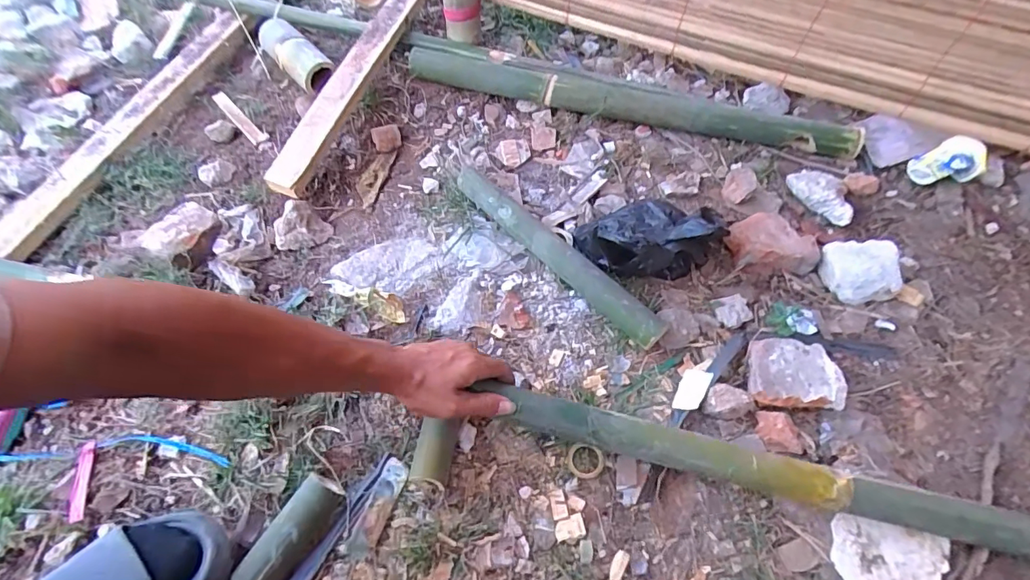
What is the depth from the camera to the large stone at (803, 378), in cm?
59.3
